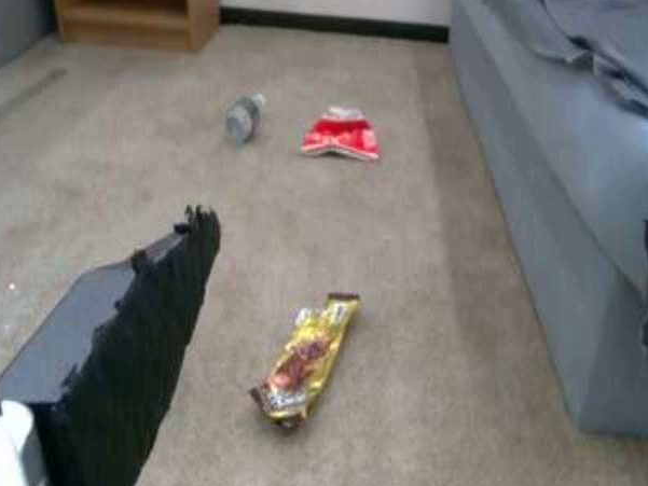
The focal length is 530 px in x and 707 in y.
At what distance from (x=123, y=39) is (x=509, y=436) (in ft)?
4.93

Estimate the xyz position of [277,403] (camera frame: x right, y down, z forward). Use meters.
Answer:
(-0.053, 0.143, 0.641)

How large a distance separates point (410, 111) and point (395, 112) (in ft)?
0.14

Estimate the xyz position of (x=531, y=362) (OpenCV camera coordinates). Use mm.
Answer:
(290, 126, 708)

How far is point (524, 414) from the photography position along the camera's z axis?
25.31 inches

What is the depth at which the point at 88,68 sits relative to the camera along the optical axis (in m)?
1.54

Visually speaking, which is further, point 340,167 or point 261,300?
point 340,167

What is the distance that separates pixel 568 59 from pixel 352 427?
16.78 inches

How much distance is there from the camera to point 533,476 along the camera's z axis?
57.9 centimetres

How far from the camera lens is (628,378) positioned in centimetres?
57.0

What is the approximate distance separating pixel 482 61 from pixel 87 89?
0.98 metres

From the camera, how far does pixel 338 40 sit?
1866 millimetres

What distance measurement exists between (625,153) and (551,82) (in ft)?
0.67

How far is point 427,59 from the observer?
1740mm

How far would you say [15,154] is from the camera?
1.13 meters

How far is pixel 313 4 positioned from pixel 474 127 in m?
0.89

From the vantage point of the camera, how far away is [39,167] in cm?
109.5

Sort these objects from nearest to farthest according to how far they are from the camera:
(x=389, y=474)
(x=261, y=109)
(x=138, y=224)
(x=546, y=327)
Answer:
1. (x=389, y=474)
2. (x=546, y=327)
3. (x=138, y=224)
4. (x=261, y=109)

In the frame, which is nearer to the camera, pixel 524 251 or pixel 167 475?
pixel 167 475

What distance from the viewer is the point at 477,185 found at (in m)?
1.09

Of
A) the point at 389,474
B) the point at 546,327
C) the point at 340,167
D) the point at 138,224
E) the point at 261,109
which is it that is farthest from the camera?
the point at 261,109

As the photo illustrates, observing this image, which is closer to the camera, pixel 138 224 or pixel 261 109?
pixel 138 224

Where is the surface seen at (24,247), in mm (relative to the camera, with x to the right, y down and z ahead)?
(-465, 4, 891)
